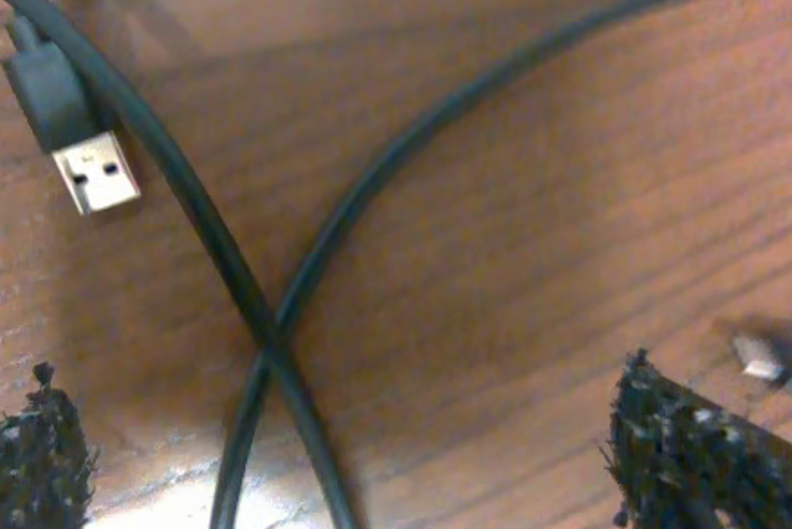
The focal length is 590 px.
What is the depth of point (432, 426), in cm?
12.1
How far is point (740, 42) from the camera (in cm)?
13.1
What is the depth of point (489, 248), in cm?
12.4
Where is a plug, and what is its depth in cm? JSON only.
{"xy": [74, 138], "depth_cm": 10.5}
